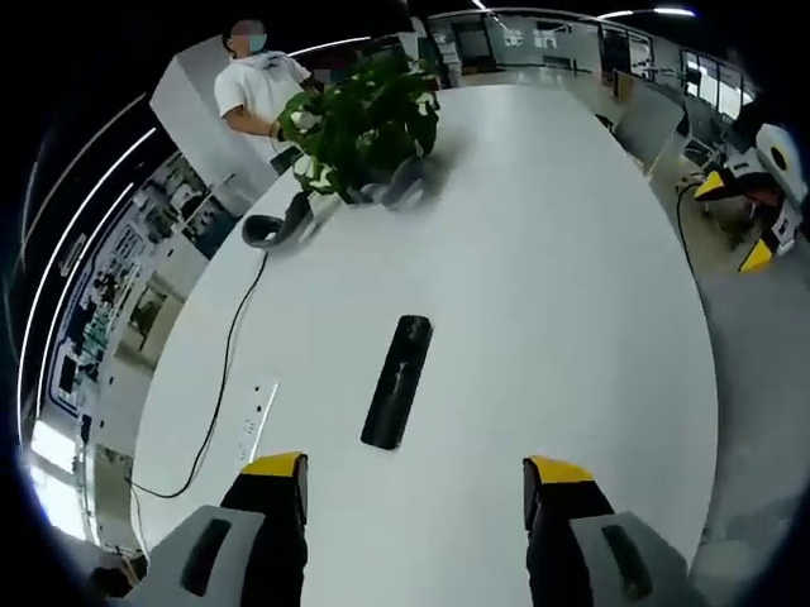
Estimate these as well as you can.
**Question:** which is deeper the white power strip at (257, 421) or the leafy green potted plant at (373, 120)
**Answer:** the leafy green potted plant

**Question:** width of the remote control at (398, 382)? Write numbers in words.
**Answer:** four centimetres

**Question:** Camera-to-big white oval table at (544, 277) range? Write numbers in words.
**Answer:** thirty centimetres

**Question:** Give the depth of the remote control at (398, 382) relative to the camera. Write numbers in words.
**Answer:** twenty-seven centimetres

